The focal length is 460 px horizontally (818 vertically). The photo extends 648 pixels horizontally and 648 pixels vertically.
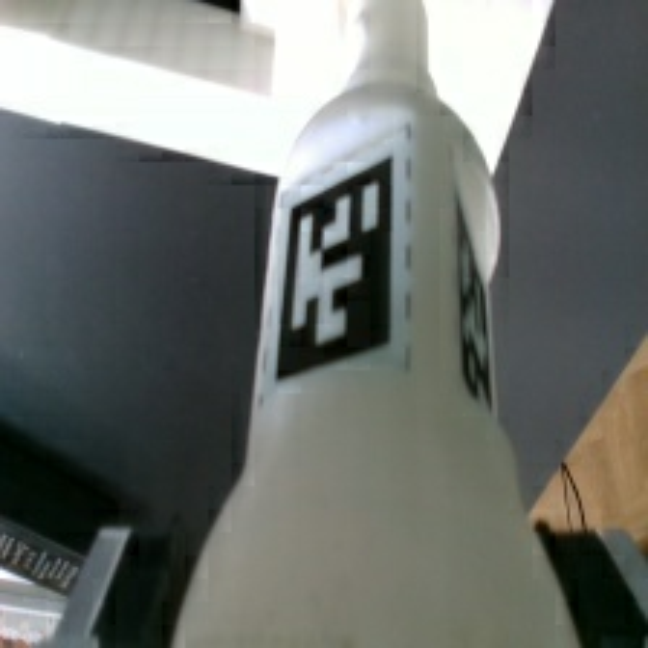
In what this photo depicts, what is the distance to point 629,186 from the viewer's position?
0.23m

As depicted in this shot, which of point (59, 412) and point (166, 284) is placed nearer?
point (166, 284)

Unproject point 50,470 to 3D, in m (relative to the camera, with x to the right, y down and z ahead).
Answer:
(-0.206, 0.063, 0.339)

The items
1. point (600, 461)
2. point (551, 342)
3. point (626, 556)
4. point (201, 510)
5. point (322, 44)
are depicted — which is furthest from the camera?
point (600, 461)

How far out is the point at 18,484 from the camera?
1.060 ft

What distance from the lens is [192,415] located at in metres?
0.32

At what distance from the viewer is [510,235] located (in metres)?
0.25

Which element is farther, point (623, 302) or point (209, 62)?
point (623, 302)

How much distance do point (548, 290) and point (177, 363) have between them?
0.741 feet

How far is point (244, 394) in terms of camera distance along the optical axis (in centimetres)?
30.6

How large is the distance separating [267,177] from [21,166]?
0.12 meters

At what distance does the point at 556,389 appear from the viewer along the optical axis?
0.31 metres

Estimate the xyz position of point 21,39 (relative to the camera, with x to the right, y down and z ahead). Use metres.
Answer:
(-0.109, -0.056, 0.162)

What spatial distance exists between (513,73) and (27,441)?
33.8cm

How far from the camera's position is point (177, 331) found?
0.909 ft

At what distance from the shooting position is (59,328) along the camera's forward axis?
0.901ft

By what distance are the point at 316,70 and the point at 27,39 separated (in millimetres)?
103

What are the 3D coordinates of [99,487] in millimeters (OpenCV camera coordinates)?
(-177, 73, 355)

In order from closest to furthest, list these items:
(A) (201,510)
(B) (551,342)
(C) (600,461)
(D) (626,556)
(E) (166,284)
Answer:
(D) (626,556)
(E) (166,284)
(B) (551,342)
(A) (201,510)
(C) (600,461)

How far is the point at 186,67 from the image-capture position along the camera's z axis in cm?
17.0

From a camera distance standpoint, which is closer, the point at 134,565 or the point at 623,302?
the point at 134,565

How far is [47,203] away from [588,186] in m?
0.28

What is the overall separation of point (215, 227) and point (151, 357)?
0.263 ft
